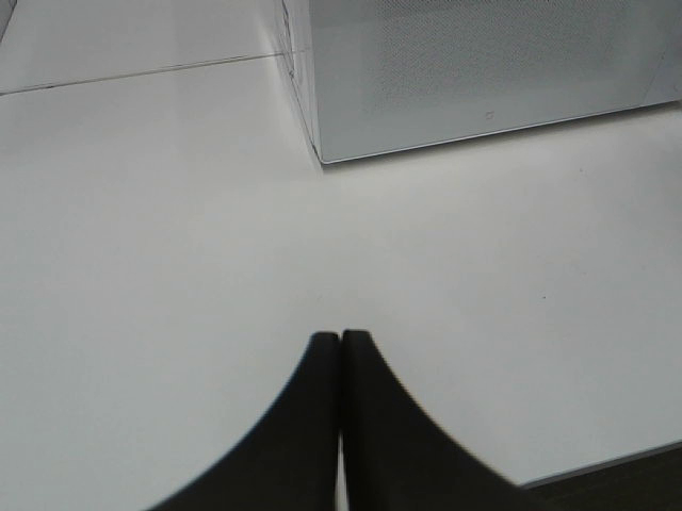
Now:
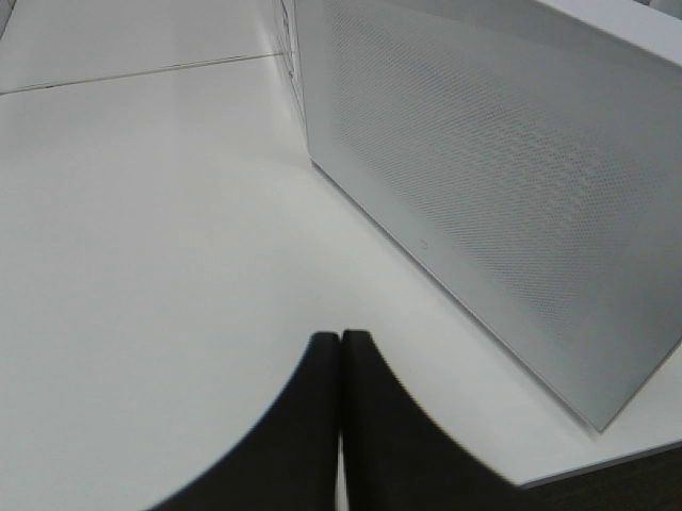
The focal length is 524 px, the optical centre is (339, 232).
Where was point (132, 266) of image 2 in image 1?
[134, 267]
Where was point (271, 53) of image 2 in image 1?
[272, 54]
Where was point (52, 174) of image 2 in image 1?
[54, 174]
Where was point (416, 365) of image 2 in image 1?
[417, 366]
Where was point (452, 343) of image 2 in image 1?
[453, 343]
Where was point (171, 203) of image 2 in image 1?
[172, 204]
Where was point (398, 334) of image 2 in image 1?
[399, 335]
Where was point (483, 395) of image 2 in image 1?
[484, 396]
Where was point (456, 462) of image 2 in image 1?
on the gripper
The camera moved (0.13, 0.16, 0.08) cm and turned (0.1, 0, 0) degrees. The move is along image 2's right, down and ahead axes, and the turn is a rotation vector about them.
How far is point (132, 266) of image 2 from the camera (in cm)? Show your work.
In image 1: (134, 267)
Lens distortion: small
Without the rotation = (134, 267) rotated by (-0.1, 0, 0) degrees = (134, 268)
Disparity in x = 134 - 132 = 2 px, too small to triangulate
Estimated depth ≈ 44.6 cm
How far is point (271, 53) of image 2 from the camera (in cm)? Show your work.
In image 1: (272, 54)
Lens distortion: small
Without the rotation = (272, 54) rotated by (-0.1, 0, 0) degrees = (272, 55)
Disparity in y = 55 - 53 = 2 px, too small to triangulate
Estimated depth ≈ 65.4 cm
